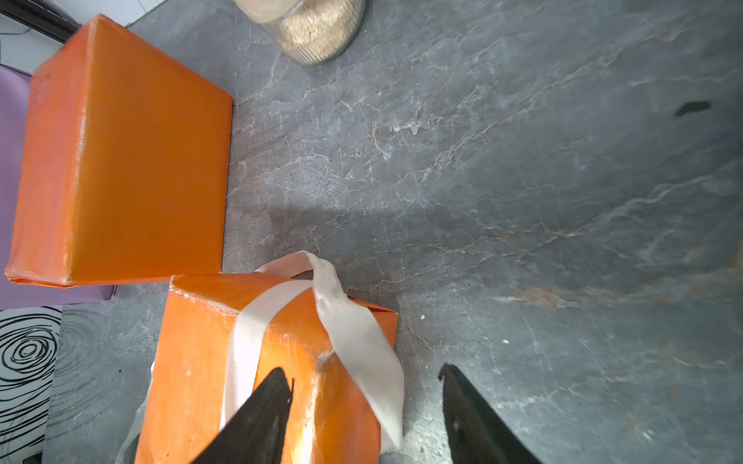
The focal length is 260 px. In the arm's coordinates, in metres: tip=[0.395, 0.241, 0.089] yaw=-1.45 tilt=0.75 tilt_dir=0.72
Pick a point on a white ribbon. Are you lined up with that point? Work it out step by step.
White ribbon: pixel (362, 348)
Where the gripper would land, going straight down: (423, 333)
Error right in the image ≈ -0.011 m
Error up in the image ≈ 0.003 m
Image right, in the arm's axes = (cos(yaw), sin(yaw)) = (cos(-1.45), sin(-1.45)) = (0.121, -0.993)
Image up, in the arm's axes = (-sin(yaw), cos(yaw)) = (0.993, 0.121)
Move = error right × image right + error up × image up = -0.011 × (0.121, -0.993) + 0.003 × (0.993, 0.121) = (0.002, 0.011) m
Goal = tip + move = (0.395, 0.241) + (0.002, 0.011) = (0.397, 0.252) m
Distance to move = √(0.002² + 0.011²) = 0.011 m
Lined up (within 0.02 m)? 0.011 < 0.02, so yes
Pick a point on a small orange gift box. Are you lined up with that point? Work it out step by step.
Small orange gift box: pixel (122, 192)
Where the gripper would land, going straight down: (423, 333)
Error right in the image ≈ -0.197 m
Error up in the image ≈ 0.087 m
Image right, in the arm's axes = (cos(yaw), sin(yaw)) = (cos(-1.45), sin(-1.45)) = (0.121, -0.993)
Image up, in the arm's axes = (-sin(yaw), cos(yaw)) = (0.993, 0.121)
Move = error right × image right + error up × image up = -0.197 × (0.121, -0.993) + 0.087 × (0.993, 0.121) = (0.063, 0.206) m
Goal = tip + move = (0.395, 0.241) + (0.063, 0.206) = (0.458, 0.447) m
Distance to move = √(0.063² + 0.206²) = 0.215 m
Lined up (within 0.02 m)? 0.215 ≥ 0.02, so no
